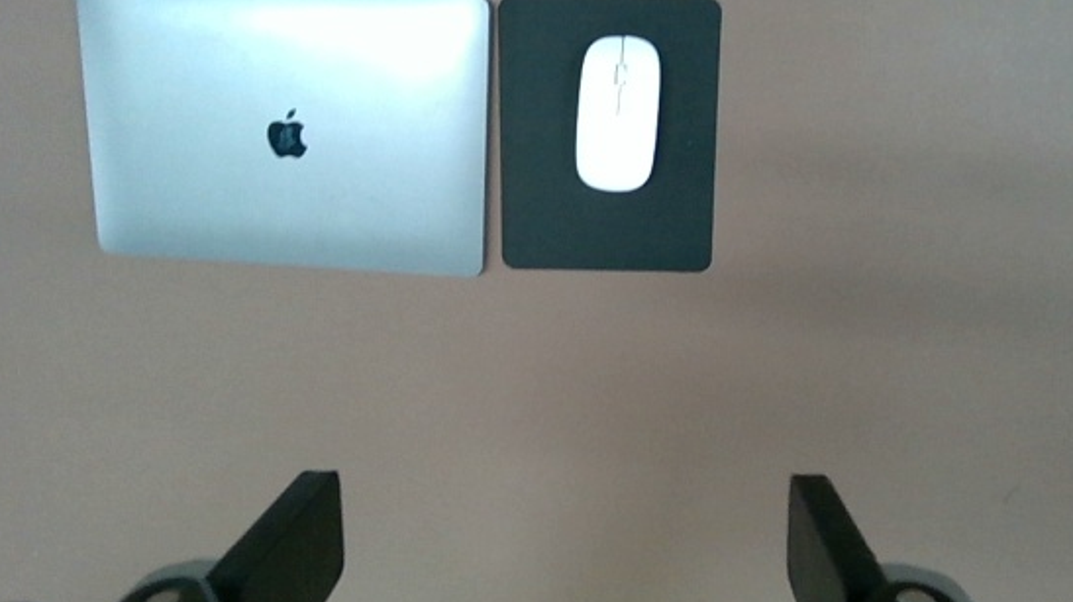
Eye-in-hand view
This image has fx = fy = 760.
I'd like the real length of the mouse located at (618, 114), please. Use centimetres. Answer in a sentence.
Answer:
In real life, the mouse located at (618, 114) is about 11.6 centimeters long.
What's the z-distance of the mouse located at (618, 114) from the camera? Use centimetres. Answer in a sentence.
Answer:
Looking through the camera, the mouse located at (618, 114) is about 56.8 centimeters away.
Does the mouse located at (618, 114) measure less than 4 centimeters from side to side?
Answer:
No.
